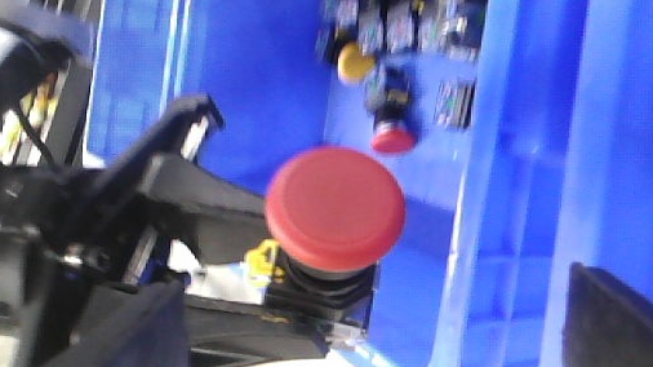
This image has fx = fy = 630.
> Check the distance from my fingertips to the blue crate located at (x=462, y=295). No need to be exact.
Approx. 5 inches.
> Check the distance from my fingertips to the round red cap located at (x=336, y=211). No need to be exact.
Approx. 2 inches.
